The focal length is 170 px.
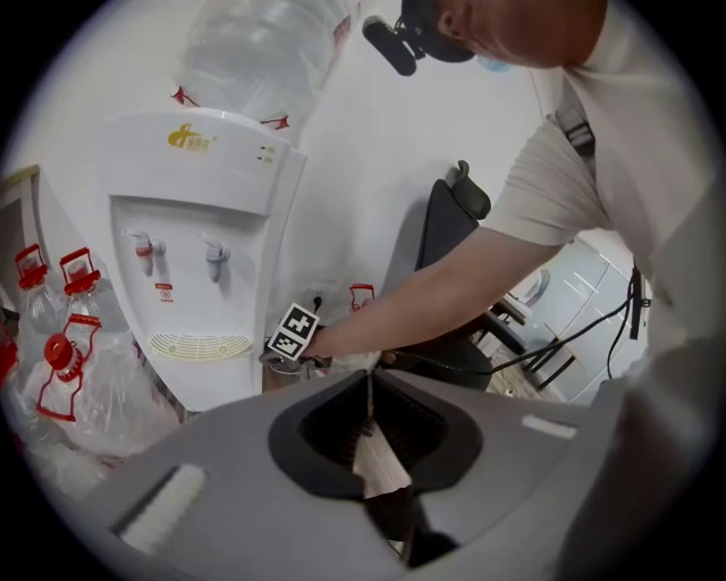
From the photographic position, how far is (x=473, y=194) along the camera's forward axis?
26.12 inches

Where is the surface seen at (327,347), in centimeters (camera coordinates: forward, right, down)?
(32.3, -7.2, 11.9)

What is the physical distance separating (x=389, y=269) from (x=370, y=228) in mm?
259

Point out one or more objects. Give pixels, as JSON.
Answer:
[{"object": "white water dispenser", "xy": [204, 227]}, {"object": "clear bottle", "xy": [267, 57]}]

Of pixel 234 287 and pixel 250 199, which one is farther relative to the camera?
pixel 234 287

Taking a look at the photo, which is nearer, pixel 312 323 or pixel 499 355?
pixel 312 323

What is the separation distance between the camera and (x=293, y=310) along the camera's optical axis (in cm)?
33.4

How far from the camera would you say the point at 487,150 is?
1.986 ft

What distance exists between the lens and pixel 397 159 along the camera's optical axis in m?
0.507

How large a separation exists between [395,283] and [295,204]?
0.632 meters

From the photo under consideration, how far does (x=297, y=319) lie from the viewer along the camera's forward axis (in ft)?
1.078

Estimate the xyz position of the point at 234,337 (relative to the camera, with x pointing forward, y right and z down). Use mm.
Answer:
(327, -294, 114)

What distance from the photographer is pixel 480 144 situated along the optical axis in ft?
1.880

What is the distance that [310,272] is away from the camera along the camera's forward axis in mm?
648

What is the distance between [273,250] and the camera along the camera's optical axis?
0.820 ft

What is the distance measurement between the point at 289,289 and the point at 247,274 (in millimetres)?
402

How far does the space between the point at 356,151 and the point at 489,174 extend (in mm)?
785

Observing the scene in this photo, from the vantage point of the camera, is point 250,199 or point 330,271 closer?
point 250,199
